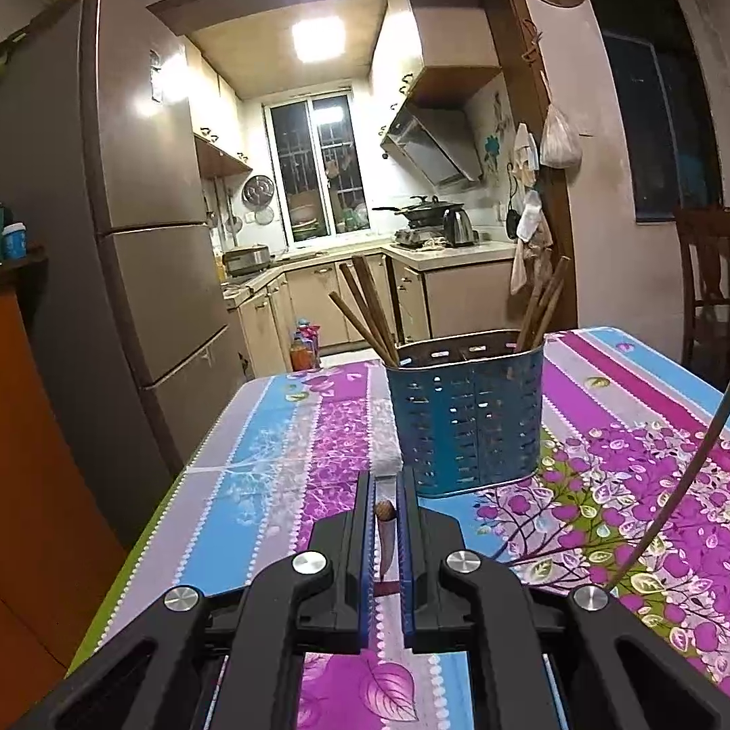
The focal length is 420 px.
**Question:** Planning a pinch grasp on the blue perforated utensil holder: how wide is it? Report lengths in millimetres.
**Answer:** 142 mm

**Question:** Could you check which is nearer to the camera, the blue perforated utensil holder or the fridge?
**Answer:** the blue perforated utensil holder

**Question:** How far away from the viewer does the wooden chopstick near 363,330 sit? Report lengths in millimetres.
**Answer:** 366 mm

